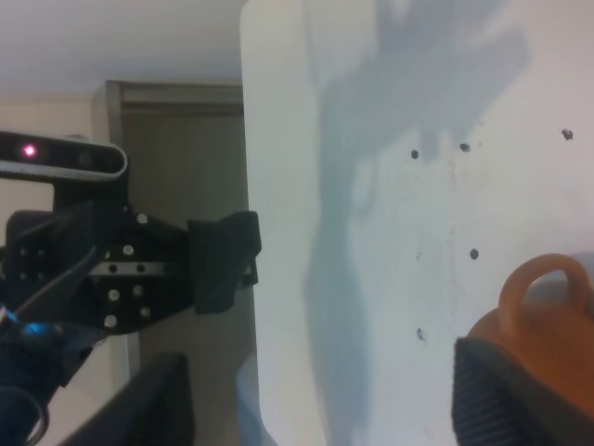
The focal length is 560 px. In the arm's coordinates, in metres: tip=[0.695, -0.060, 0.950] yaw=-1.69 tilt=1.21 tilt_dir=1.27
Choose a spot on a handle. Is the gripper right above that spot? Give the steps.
Handle: at (516, 285)
Spot straight below the gripper: right of the picture
Offset right in the picture ≈ -0.109 m
Offset up in the picture ≈ -0.034 m
Picture right, in the arm's axes = (cos(yaw), sin(yaw)) = (cos(-1.69), sin(-1.69)) = (-0.119, -0.993)
Picture up, in the arm's axes = (-sin(yaw), cos(yaw)) = (0.993, -0.119)
Move = offset right * picture right + offset up * picture up = -0.109 * (-0.119, -0.993) + (-0.034) * (0.993, -0.119) = (-0.021, 0.112) m
New position = tip + move = (0.695, -0.060) + (-0.021, 0.112) = (0.674, 0.052) m
Distance to move = sqrt((-0.021)^2 + 0.112^2) = 0.114 m
Lined up (within 0.02 m)? 0.114 >= 0.02, so no
